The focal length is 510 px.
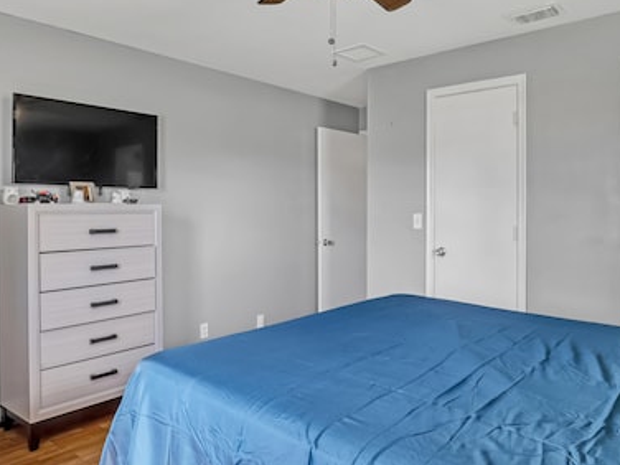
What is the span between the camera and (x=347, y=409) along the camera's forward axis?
1.18 m

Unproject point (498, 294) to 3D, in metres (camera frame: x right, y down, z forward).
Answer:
(1.25, 0.41, 3.32)

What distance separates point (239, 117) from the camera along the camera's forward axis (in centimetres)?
421

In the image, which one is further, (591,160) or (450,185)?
(450,185)

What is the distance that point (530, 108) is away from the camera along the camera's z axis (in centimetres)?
315

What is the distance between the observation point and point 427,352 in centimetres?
163

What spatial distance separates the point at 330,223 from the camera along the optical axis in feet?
15.9

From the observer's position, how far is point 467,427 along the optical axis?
109 centimetres

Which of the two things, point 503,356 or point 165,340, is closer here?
point 503,356

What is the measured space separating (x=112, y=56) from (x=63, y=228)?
4.36 feet

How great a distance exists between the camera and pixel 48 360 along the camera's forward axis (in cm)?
273

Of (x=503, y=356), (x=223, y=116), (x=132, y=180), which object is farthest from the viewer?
(x=223, y=116)

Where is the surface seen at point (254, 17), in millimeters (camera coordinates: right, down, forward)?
(-321, -1262, 2917)

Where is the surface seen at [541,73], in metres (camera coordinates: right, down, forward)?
(1.46, -1.00, 3.09)

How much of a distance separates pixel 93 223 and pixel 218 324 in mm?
1584

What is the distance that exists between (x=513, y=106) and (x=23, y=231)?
2970 mm

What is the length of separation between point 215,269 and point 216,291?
177 millimetres

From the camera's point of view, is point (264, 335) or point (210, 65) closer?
point (264, 335)

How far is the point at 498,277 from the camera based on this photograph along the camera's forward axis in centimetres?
332

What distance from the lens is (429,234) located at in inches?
143

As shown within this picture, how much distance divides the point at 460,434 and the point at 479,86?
2825mm

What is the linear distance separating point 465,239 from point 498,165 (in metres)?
0.55

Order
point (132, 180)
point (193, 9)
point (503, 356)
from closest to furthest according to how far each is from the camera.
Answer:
point (503, 356), point (193, 9), point (132, 180)
